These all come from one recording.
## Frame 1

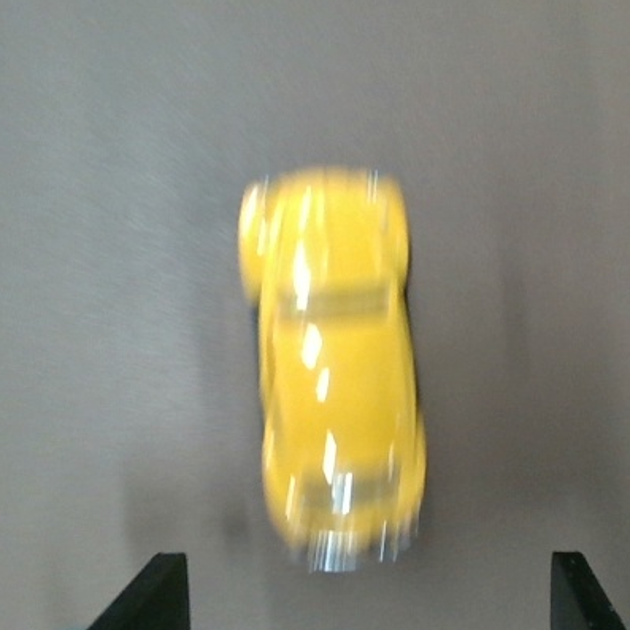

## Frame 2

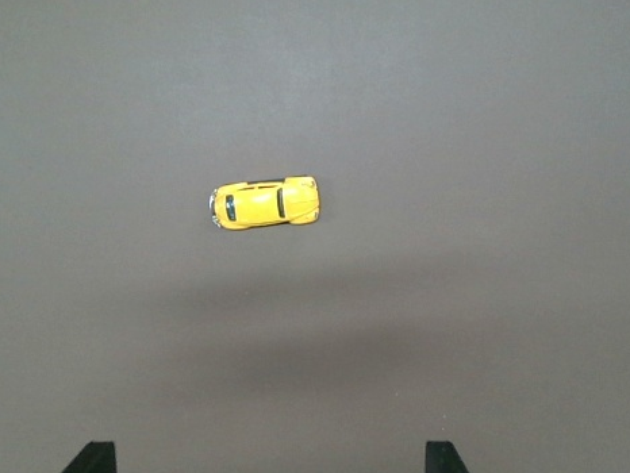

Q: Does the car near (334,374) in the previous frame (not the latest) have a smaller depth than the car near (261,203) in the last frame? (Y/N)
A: Y
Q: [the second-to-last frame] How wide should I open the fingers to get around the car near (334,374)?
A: 4 cm
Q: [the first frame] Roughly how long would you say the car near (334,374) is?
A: 13 cm
